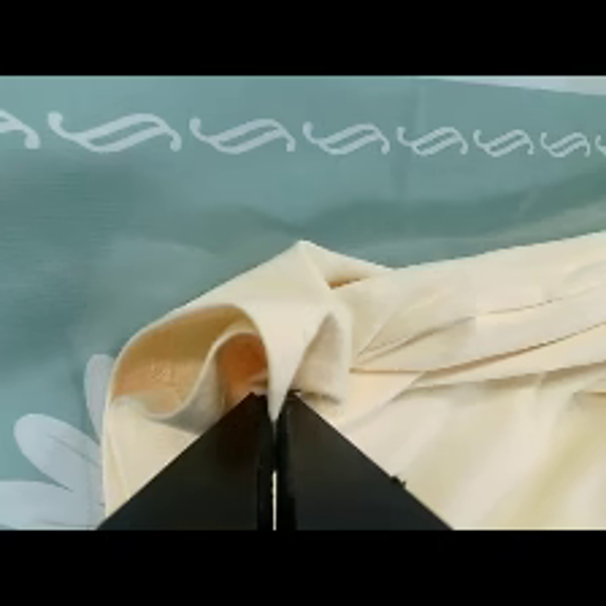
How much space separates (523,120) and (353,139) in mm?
77

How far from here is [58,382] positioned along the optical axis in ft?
0.538

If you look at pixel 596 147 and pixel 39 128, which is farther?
pixel 596 147

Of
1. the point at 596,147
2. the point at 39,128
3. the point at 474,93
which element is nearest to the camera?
the point at 39,128

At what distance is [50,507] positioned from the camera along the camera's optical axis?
0.171 metres

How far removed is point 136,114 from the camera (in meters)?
0.157

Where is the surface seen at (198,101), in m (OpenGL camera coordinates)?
(-0.021, 0.054, -0.165)

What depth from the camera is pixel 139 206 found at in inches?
6.46

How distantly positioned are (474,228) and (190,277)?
11.2 centimetres

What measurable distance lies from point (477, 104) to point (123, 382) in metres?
0.147

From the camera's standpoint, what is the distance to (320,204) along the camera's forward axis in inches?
7.63

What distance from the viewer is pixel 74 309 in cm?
16.2

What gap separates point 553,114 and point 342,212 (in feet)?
0.328

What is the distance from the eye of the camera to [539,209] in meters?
0.250

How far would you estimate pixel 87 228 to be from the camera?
159mm

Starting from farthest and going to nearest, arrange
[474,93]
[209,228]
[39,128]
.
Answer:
[474,93] → [209,228] → [39,128]

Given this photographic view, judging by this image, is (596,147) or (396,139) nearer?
(396,139)

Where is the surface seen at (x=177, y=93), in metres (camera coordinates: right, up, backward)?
(-0.026, 0.055, -0.161)

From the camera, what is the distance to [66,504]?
0.173 metres

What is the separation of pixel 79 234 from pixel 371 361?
9.0 cm

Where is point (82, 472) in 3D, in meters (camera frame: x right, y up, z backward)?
(-0.053, -0.042, -0.173)
